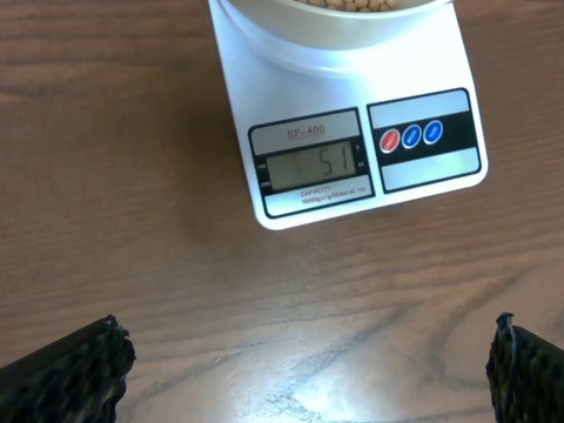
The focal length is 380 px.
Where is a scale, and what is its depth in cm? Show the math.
Location: (358, 125)
Edge pixels: (234, 117), (469, 67)
Span in pixels = sqrt((469 - 234)**2 + (117 - 67)**2) = 240 px
True span ~ 14.9 cm
Depth = focal length * true span / span in pixels = 380 * 14.9 / 240 = 23.6 cm
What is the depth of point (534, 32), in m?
0.273
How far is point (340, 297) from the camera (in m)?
0.240
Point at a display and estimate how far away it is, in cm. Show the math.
Location: (314, 165)
Edge pixels: (269, 174), (352, 156)
Span in pixels = sqrt((352 - 269)**2 + (174 - 156)**2) = 85 px
True span ~ 5.0 cm
Depth = focal length * true span / span in pixels = 380 * 5.0 / 85 = 22.4 cm
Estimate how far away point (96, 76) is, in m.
0.234
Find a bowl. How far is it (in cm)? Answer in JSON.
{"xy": [314, 27], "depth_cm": 16.4}
